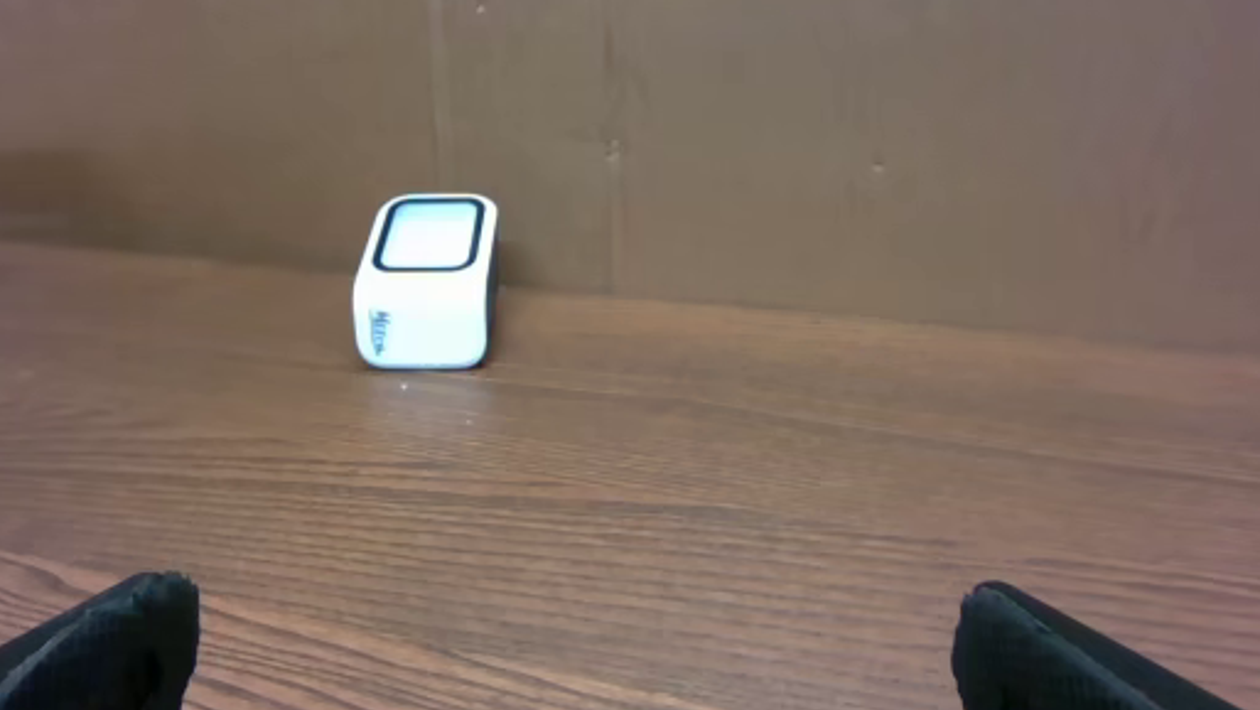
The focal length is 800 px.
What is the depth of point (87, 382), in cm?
54.2
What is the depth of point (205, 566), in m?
0.374
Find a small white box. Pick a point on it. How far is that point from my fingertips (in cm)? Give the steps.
Where the fingertips would meet: at (575, 618), depth ≈ 9.5 cm
Small white box: at (431, 283), depth ≈ 52.7 cm
Ahead = object depth − fingertip depth = 52.7 − 9.5 = 43.2 cm
Right of the fingertips ≈ -9.6 cm
Down from the fingertips ≈ -6.3 cm
Distance = √(ahead² + right² + down²) = √(43.2² + (-9.6)² + (-6.3)²) = 44.7 cm
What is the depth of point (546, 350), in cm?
57.0
